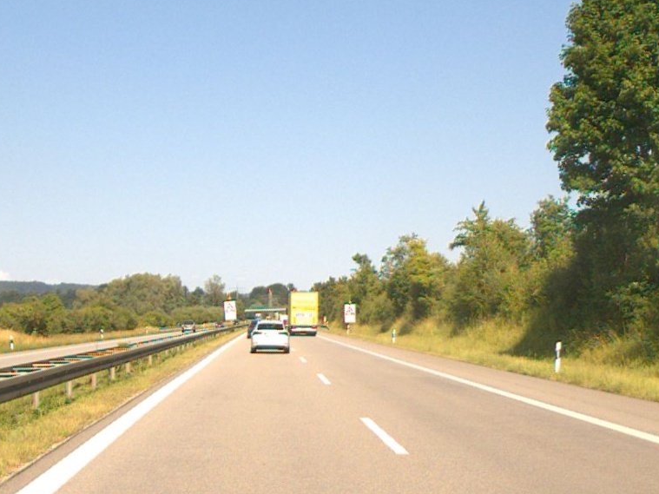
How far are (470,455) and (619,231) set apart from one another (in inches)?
1503

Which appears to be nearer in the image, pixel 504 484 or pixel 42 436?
pixel 504 484

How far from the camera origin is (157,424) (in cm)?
1963

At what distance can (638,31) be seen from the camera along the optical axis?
150ft

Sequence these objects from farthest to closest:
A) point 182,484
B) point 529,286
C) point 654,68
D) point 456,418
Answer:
point 529,286
point 654,68
point 456,418
point 182,484

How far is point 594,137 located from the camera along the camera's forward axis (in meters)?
46.9

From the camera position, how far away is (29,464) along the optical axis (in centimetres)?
1431

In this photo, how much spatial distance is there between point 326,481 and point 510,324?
57.1 m

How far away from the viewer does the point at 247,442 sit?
17.2m

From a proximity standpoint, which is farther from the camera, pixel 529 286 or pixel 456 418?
pixel 529 286

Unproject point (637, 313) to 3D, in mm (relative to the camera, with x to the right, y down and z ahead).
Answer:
(10463, 2161, 47819)

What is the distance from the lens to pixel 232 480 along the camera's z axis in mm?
13159

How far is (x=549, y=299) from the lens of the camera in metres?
61.3

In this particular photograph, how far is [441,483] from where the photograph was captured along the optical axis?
13.2 m

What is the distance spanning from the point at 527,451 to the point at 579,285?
4071 centimetres

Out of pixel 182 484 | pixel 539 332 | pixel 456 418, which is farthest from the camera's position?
pixel 539 332

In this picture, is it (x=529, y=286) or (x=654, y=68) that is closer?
(x=654, y=68)

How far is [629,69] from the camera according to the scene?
148ft

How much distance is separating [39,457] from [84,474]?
163 centimetres

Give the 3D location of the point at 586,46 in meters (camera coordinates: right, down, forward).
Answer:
(8.39, -6.23, 46.42)

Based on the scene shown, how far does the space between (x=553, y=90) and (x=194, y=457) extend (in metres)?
33.8

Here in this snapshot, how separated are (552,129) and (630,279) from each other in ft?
18.4

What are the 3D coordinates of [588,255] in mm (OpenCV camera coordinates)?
(10289, 356, 56105)
